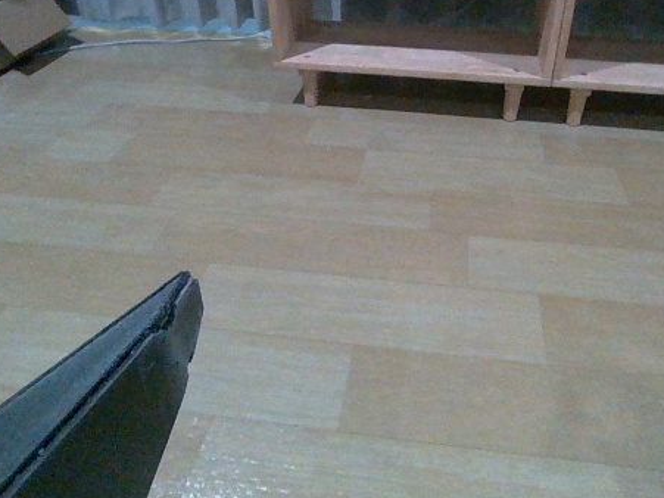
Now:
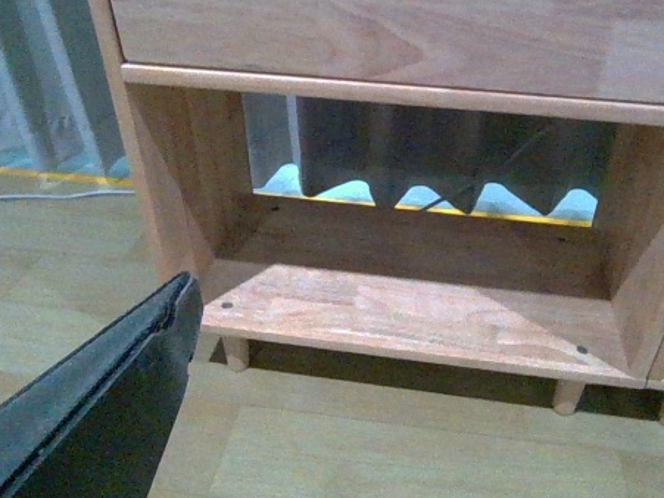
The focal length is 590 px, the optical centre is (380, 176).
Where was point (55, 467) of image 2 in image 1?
on the gripper
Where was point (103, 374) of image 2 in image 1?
on the gripper
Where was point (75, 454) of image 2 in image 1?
on the gripper
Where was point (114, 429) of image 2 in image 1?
on the gripper
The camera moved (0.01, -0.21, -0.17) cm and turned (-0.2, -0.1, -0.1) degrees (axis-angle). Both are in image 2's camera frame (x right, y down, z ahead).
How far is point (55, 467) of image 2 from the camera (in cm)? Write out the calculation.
In image 1: it moves with the camera, so can't triangulate
Estimated depth ≈ 6.5 cm
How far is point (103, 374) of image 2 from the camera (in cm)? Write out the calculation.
In image 1: it moves with the camera, so can't triangulate
Estimated depth ≈ 7.4 cm
